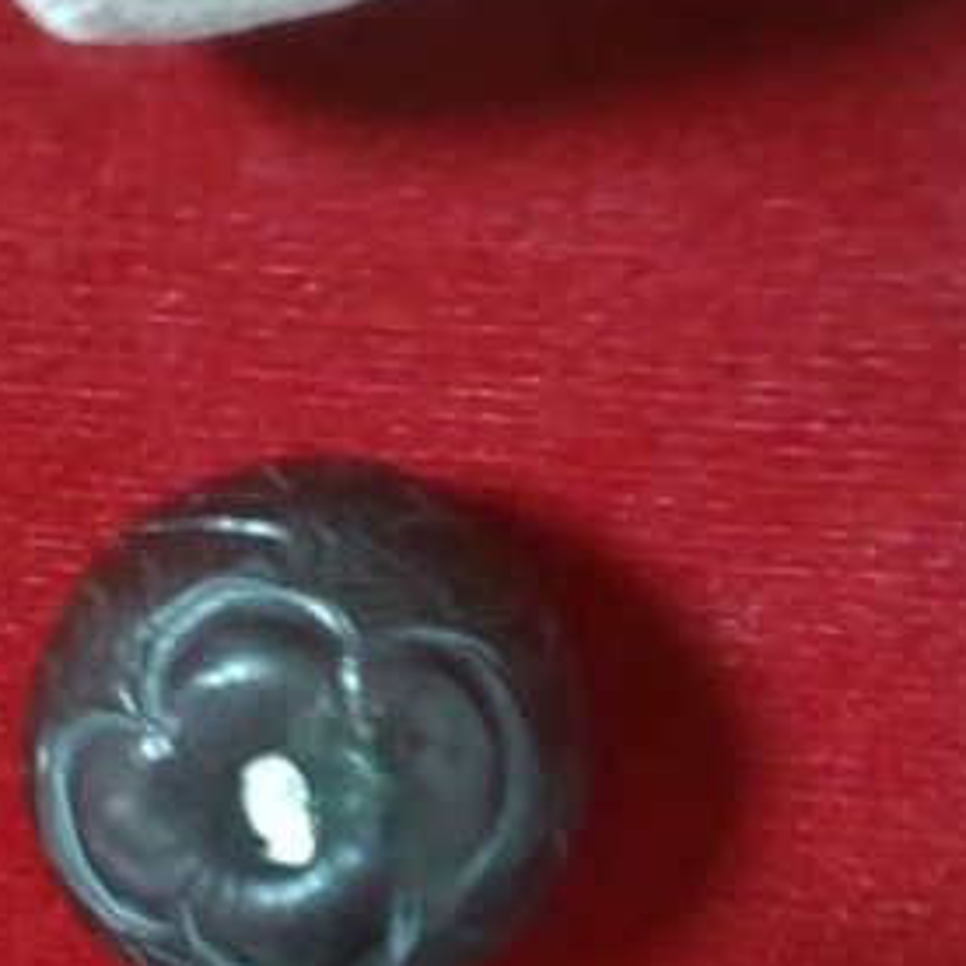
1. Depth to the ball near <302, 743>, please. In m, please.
0.205 meters
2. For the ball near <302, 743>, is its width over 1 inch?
yes
